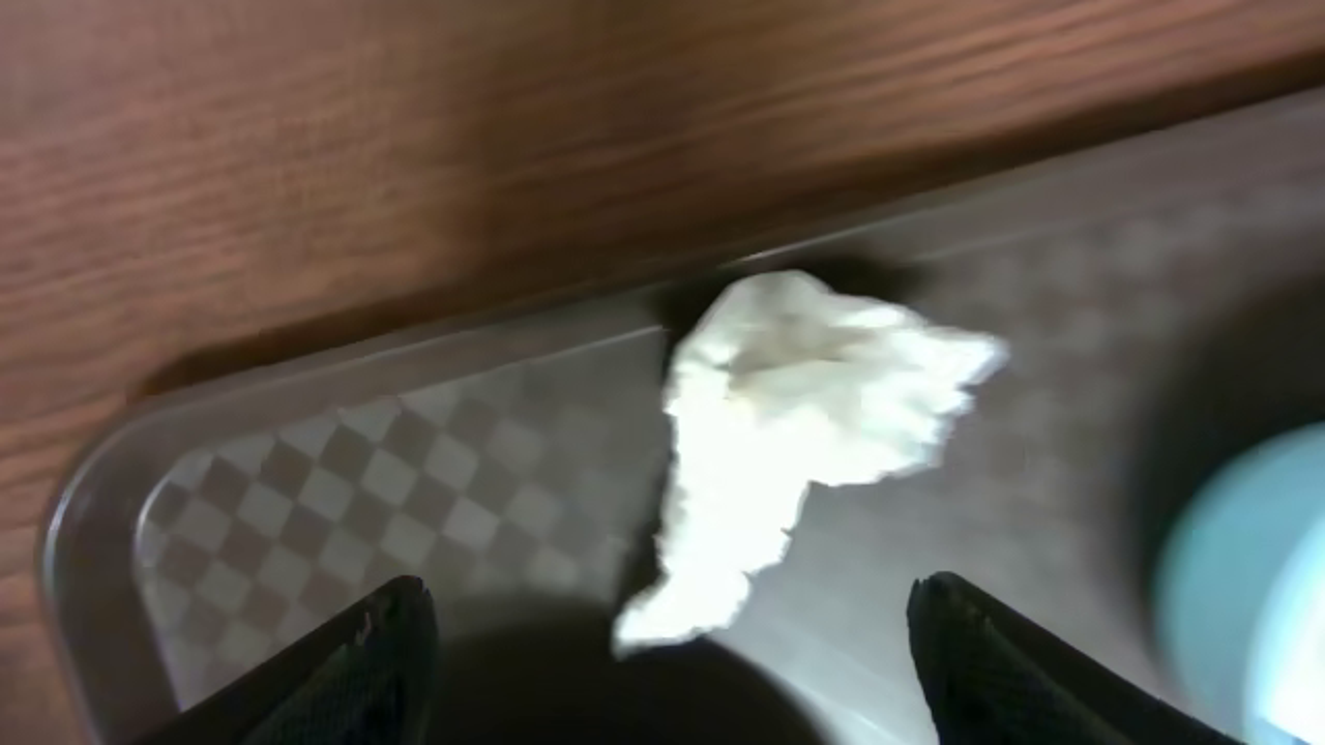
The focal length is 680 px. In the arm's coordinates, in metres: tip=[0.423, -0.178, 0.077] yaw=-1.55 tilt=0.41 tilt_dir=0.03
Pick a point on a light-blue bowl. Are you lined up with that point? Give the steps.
Light-blue bowl: pixel (1253, 590)
Spot straight below the gripper: (663, 496)
Offset right in the picture ≈ 0.132 m
Offset up in the picture ≈ -0.017 m
Picture right, in the arm's axes = (cos(yaw), sin(yaw)) = (cos(-1.55), sin(-1.55)) = (0.021, -1.000)
Picture up, in the arm's axes = (-sin(yaw), cos(yaw)) = (1.000, 0.021)
Move = offset right · picture right + offset up · picture up = 0.132 · (0.021, -1.000) + (-0.017) · (1.000, 0.021) = (-0.014, -0.132) m
Goal = tip + move = (0.423, -0.178) + (-0.014, -0.132) = (0.409, -0.310) m
Distance to move = √((-0.014)² + (-0.132)²) = 0.133 m
Lined up (within 0.02 m)? 0.133 ≥ 0.02, so no
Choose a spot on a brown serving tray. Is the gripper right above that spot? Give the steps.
Brown serving tray: pixel (311, 541)
Spot straight below the gripper: (663, 496)
Offset right in the picture ≈ -0.093 m
Offset up in the picture ≈ -0.016 m
Picture right, in the arm's axes = (cos(yaw), sin(yaw)) = (cos(-1.55), sin(-1.55)) = (0.021, -1.000)
Picture up, in the arm's axes = (-sin(yaw), cos(yaw)) = (1.000, 0.021)
Move = offset right · picture right + offset up · picture up = -0.093 · (0.021, -1.000) + (-0.016) · (1.000, 0.021) = (-0.018, 0.093) m
Goal = tip + move = (0.423, -0.178) + (-0.018, 0.093) = (0.405, -0.085) m
Distance to move = √((-0.018)² + 0.093²) = 0.095 m
Lined up (within 0.02 m)? 0.095 ≥ 0.02, so no
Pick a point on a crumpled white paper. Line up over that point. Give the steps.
Crumpled white paper: pixel (798, 423)
Spot straight below the gripper: (663, 496)
Offset right in the picture ≈ 0.029 m
Offset up in the picture ≈ 0.020 m
Picture right, in the arm's axes = (cos(yaw), sin(yaw)) = (cos(-1.55), sin(-1.55)) = (0.021, -1.000)
Picture up, in the arm's axes = (-sin(yaw), cos(yaw)) = (1.000, 0.021)
Move = offset right · picture right + offset up · picture up = 0.029 · (0.021, -1.000) + 0.020 · (1.000, 0.021) = (0.021, -0.029) m
Goal = tip + move = (0.423, -0.178) + (0.021, -0.029) = (0.444, -0.207) m
Distance to move = √(0.021² + (-0.029)²) = 0.036 m
Lined up to begin with (within 0.02 m)? 0.036 ≥ 0.02, so no
